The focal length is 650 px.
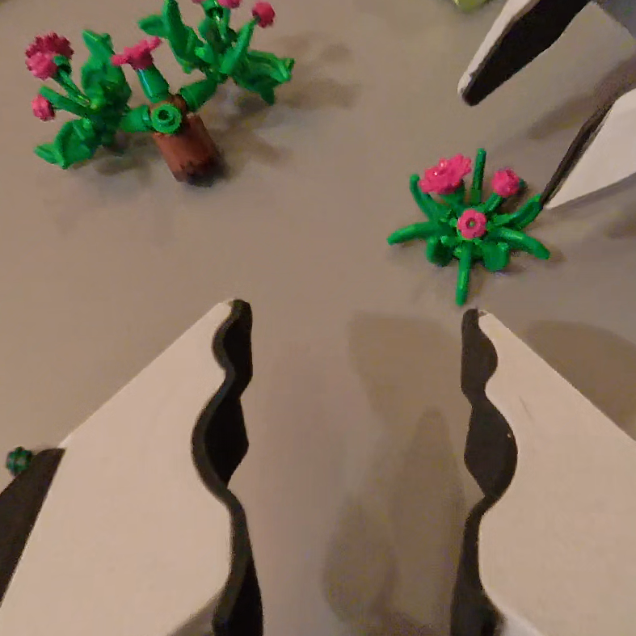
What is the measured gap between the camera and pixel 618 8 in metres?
0.179

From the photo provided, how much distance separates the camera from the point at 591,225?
19.1 cm

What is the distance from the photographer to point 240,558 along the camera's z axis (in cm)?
7.6

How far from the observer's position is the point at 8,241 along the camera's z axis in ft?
0.705

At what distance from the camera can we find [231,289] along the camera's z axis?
196 millimetres

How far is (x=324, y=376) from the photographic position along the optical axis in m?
0.179

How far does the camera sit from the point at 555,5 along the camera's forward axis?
16.2 cm

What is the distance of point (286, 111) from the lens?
0.227 meters
